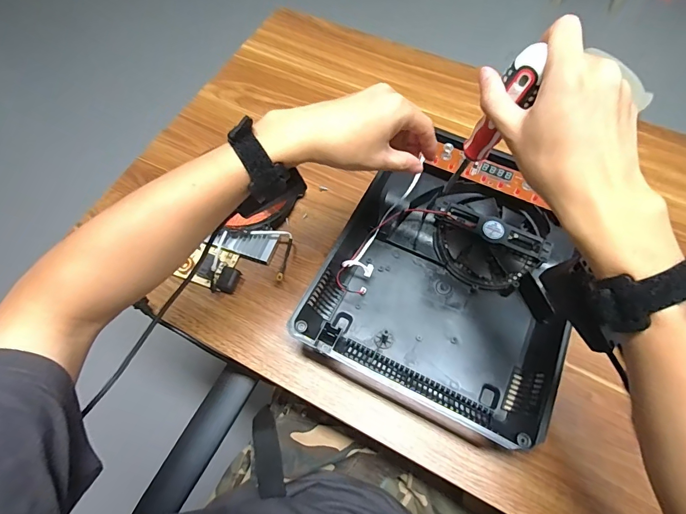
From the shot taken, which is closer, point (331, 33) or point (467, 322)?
point (467, 322)

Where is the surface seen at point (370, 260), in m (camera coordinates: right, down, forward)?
(0.034, 0.004, 0.491)

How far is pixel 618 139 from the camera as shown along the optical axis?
0.830 ft

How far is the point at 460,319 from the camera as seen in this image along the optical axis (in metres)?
0.460

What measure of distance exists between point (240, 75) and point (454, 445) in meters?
0.643

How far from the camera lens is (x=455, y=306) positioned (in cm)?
46.7

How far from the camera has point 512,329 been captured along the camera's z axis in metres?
0.453

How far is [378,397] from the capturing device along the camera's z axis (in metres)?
0.446

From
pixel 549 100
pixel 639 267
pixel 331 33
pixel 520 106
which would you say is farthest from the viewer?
pixel 331 33

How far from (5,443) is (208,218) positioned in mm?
192

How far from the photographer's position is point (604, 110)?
250 mm

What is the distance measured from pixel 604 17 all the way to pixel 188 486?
106.82 inches

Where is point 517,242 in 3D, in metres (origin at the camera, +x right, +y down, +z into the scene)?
(0.223, -0.018, 0.500)

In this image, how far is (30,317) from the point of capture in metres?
0.274

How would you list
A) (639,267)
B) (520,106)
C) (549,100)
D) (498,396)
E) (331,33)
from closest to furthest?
(639,267), (549,100), (520,106), (498,396), (331,33)

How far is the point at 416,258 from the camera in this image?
1.630 feet

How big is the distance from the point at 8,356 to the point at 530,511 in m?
0.471

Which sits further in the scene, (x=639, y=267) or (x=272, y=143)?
(x=272, y=143)

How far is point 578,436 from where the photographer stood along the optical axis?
0.422m

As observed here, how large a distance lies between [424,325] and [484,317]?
0.072 meters

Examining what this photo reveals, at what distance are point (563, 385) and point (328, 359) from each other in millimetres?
269

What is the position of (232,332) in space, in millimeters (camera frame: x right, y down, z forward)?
(-137, 94, 484)

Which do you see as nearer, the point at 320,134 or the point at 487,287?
the point at 320,134
